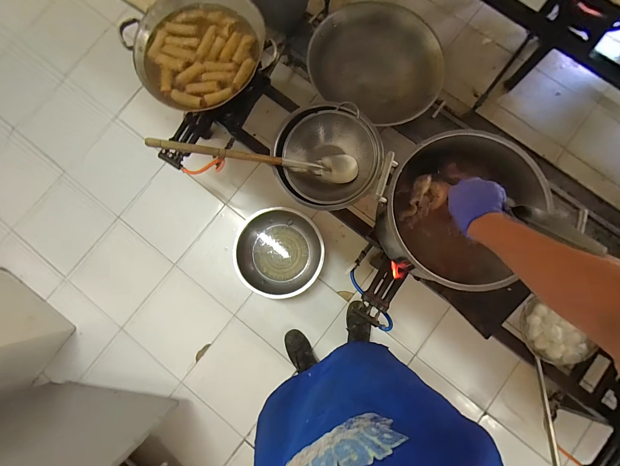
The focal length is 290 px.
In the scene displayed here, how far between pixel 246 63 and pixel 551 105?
1499 mm

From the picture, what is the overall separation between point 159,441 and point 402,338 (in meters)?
1.109

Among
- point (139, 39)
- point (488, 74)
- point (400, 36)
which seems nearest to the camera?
point (139, 39)

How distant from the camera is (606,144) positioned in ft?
4.713

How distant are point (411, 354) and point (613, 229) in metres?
1.092

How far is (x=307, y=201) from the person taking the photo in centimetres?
107.5

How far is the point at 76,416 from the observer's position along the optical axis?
991 millimetres

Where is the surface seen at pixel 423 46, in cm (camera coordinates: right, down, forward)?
(49.7, -81.7, 126.2)

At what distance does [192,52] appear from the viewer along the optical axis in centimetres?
101.5

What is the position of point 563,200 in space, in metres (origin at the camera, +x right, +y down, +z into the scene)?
(1.208, -0.156, 1.373)

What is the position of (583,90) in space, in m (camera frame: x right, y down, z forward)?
(1.308, -0.681, 1.379)

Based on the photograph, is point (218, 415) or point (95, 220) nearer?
point (218, 415)

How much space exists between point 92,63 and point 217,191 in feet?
3.053

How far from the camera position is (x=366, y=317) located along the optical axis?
3.424 ft

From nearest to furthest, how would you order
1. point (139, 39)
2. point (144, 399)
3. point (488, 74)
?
point (139, 39) < point (144, 399) < point (488, 74)

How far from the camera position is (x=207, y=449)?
127.5 cm

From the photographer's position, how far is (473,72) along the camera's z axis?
1421 millimetres

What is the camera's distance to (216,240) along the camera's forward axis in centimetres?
143.6

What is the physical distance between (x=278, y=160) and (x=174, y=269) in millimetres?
792

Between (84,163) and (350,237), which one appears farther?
(84,163)

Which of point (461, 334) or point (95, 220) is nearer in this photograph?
point (461, 334)

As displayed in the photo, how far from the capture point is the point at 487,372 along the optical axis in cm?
129.1

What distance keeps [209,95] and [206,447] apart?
1451 mm
